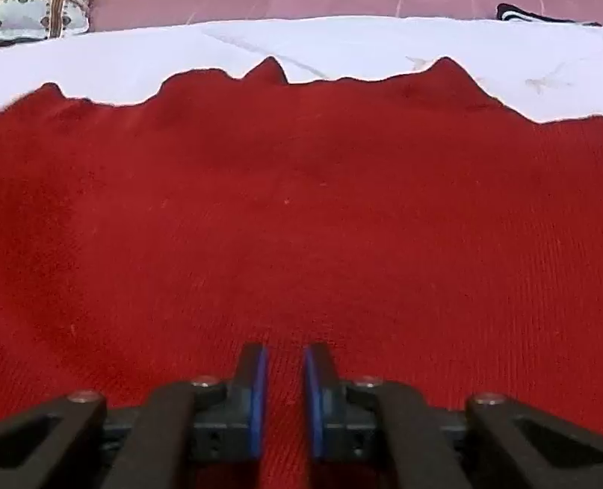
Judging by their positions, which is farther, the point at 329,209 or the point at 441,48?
the point at 441,48

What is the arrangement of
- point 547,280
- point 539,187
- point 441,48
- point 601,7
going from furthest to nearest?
point 601,7 > point 441,48 > point 539,187 > point 547,280

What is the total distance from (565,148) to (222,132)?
16.8cm

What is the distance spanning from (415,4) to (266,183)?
980 mm

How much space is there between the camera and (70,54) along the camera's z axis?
42.1cm

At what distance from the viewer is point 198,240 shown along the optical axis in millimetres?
187

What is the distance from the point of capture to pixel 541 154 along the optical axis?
24.0 cm

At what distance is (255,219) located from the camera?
0.193 metres

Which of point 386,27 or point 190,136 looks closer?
point 190,136

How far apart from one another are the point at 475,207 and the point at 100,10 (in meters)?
1.581

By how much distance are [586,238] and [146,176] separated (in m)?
0.180

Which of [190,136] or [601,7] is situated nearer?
[190,136]

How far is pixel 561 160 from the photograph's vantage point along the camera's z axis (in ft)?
0.777

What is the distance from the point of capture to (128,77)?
1.212 ft

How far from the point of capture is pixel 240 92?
289mm

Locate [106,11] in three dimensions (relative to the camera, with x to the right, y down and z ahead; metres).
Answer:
(-0.576, -0.691, 1.475)

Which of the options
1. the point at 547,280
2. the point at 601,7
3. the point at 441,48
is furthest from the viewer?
the point at 601,7

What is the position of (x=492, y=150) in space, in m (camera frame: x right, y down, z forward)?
(0.088, -0.043, 0.245)

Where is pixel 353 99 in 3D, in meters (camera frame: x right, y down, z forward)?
(0.027, -0.074, 0.278)

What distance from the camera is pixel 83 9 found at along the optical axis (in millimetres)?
1341

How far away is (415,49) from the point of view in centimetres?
35.2

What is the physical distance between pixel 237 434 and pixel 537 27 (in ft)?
1.261

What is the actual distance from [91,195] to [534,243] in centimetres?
17.6
